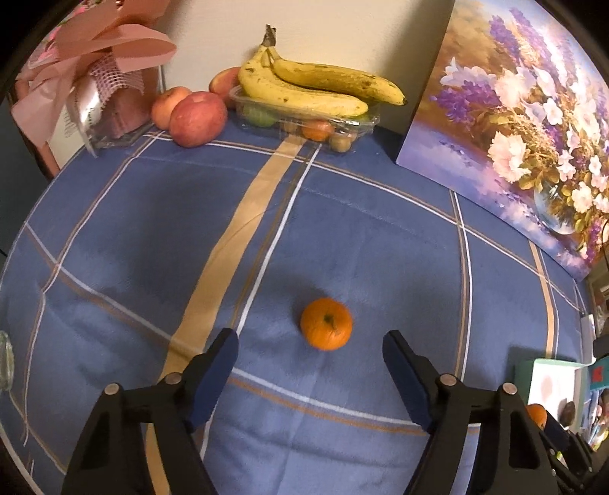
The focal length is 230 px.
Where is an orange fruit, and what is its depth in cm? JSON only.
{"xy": [326, 322], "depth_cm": 14.8}
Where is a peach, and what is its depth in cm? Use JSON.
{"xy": [197, 121], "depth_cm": 20.9}
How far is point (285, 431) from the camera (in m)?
0.13
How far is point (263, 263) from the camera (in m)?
0.18
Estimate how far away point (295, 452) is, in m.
0.13
